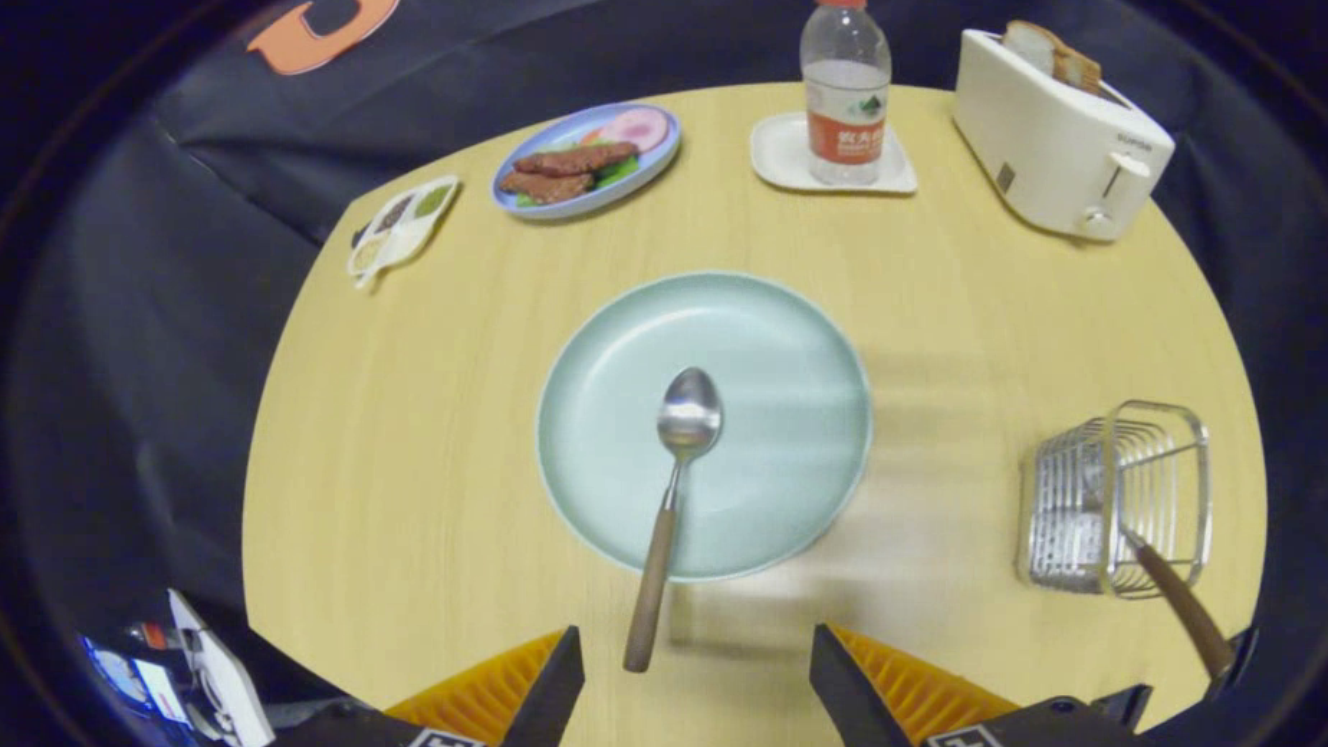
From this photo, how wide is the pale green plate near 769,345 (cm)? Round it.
Approximately 20 centimetres.
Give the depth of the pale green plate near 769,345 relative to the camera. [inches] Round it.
It's 11 inches away.
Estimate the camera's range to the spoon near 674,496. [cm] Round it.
Around 25 centimetres.
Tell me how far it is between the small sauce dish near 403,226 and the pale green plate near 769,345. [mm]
Approximately 481 millimetres.
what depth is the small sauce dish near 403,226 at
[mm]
I'd say 415 millimetres.
